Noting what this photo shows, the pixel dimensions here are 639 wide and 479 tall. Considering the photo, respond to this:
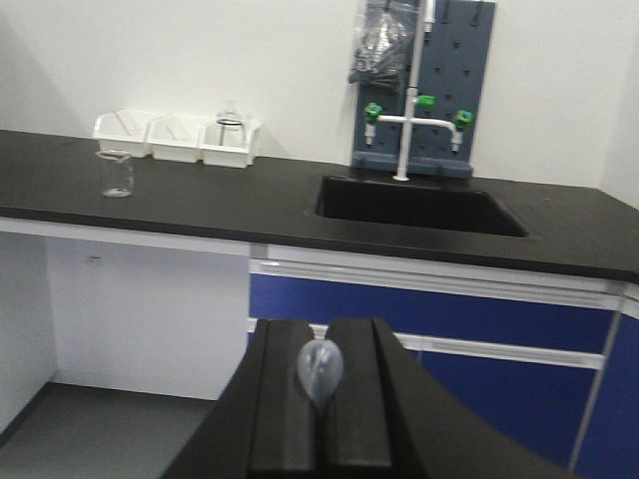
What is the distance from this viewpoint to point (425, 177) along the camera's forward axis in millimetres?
1596

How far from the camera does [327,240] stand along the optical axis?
1.001m

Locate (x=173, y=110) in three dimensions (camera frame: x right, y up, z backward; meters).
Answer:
(-0.494, 0.389, -1.678)

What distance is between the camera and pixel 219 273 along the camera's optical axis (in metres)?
1.435

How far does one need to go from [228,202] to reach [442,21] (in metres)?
0.892

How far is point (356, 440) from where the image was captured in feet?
0.265

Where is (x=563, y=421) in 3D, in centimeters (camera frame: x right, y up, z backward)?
(55.5, -44.8, -112.4)

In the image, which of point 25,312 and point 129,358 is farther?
point 129,358

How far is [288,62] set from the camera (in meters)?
1.608

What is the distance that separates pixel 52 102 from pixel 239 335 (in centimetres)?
102.5

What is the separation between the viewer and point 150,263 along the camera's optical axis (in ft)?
4.725

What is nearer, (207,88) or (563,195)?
(563,195)

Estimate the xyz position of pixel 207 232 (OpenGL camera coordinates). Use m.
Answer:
(-0.230, -0.016, -1.015)

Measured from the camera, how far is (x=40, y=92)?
1.677 metres

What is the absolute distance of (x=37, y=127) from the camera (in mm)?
1720

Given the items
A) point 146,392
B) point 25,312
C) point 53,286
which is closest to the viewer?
point 25,312

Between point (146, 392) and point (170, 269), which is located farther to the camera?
point (146, 392)

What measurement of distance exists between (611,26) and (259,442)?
71.60 inches

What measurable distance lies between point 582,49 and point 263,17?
100.3 centimetres

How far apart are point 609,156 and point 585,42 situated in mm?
371

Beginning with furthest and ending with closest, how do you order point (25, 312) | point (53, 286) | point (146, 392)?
1. point (146, 392)
2. point (53, 286)
3. point (25, 312)

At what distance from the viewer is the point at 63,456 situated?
133.9cm

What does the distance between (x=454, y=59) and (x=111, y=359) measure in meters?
1.431
